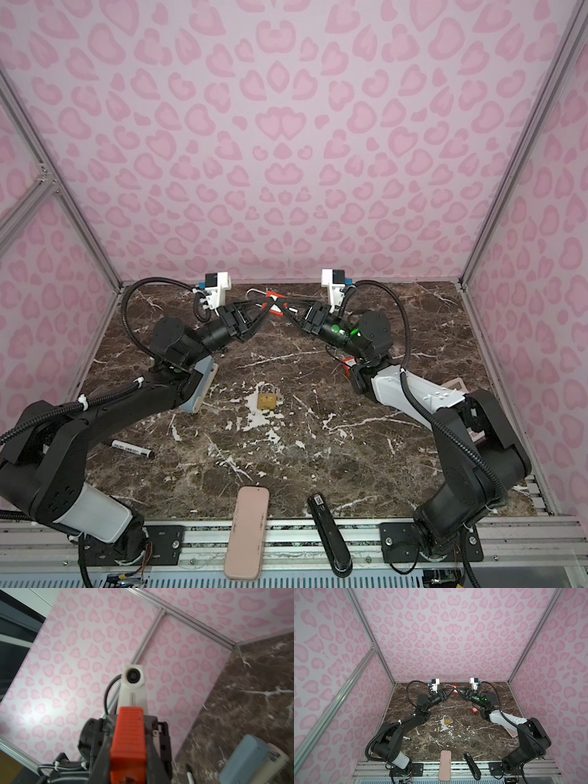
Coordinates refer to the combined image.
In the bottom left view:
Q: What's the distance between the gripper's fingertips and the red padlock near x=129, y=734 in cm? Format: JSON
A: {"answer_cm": 1.9}
